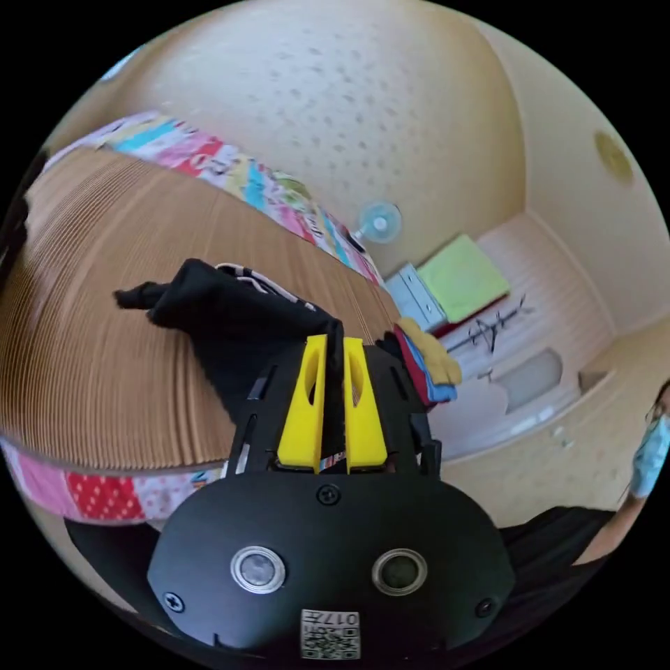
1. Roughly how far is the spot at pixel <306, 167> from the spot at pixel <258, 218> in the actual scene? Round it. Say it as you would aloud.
three feet
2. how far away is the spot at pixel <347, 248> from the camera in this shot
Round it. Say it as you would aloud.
four feet
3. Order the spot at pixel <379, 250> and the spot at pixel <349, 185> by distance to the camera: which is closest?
the spot at pixel <349, 185>
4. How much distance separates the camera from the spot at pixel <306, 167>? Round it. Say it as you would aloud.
four feet
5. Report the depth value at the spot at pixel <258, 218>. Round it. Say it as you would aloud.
two feet
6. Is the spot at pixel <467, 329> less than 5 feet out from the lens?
no
